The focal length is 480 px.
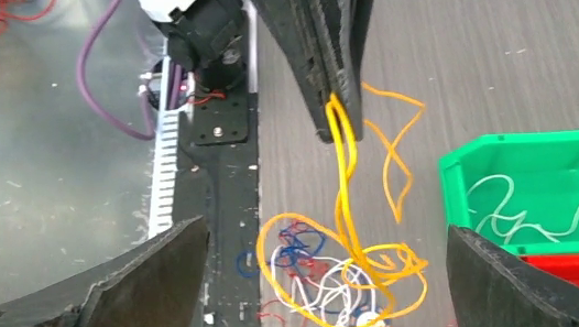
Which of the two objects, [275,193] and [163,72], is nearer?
[275,193]

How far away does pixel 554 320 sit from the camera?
0.237ft

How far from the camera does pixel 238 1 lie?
0.523 meters

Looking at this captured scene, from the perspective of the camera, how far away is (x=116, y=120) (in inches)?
24.78

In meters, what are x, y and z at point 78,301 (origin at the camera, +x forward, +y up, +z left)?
(0.087, -0.024, 0.037)

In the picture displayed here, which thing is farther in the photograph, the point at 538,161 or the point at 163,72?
the point at 163,72

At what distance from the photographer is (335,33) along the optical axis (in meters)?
0.160

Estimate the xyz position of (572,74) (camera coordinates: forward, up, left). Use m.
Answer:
(0.546, 0.108, -0.342)

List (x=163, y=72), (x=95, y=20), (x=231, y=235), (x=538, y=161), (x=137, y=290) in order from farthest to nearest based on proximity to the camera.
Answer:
1. (x=95, y=20)
2. (x=163, y=72)
3. (x=231, y=235)
4. (x=538, y=161)
5. (x=137, y=290)

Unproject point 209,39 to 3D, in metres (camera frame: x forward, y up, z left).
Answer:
(0.508, 0.129, 0.081)

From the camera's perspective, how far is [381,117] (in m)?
0.570

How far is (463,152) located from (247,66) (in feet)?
0.990

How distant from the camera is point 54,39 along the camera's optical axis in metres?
0.711

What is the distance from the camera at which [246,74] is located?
617 mm

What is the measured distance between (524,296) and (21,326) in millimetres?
83

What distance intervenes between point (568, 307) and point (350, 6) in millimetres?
115

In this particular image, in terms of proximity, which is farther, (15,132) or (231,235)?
(15,132)

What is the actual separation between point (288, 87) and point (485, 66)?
0.810 feet

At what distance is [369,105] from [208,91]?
7.94 inches

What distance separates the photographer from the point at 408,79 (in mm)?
584

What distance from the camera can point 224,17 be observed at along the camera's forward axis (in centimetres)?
50.9

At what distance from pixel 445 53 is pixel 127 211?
434 mm

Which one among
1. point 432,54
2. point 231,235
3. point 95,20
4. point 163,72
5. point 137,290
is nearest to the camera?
point 137,290
